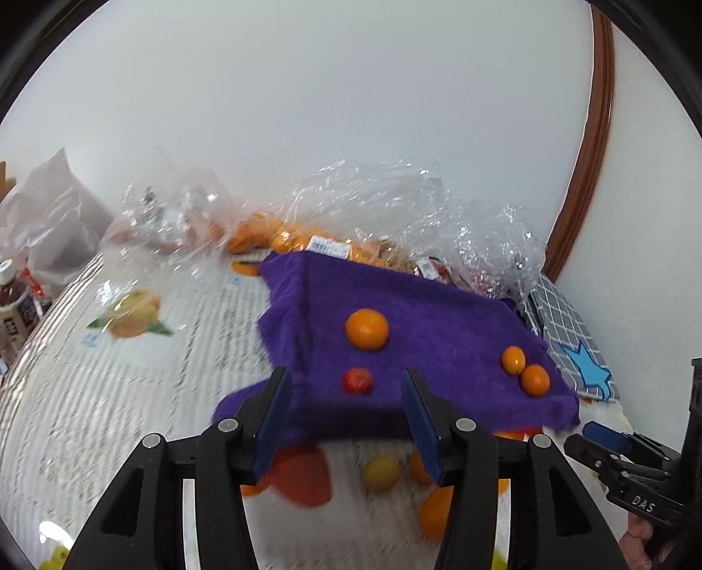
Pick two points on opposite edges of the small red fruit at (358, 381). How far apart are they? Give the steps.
Real size ≈ 2.3 cm
Endpoints: (342, 381), (372, 381)
Apparent size = 372 − 342 = 30 px
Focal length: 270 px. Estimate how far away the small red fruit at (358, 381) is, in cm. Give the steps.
Distance from the camera = focal length × real size / apparent size = 270 × 2.3 / 30 = 20.7 cm
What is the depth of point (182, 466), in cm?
5.9
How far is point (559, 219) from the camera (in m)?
0.557
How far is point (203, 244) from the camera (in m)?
0.264
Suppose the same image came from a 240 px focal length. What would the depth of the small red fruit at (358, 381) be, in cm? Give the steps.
Distance from the camera = focal length × real size / apparent size = 240 × 2.3 / 30 = 18.4 cm
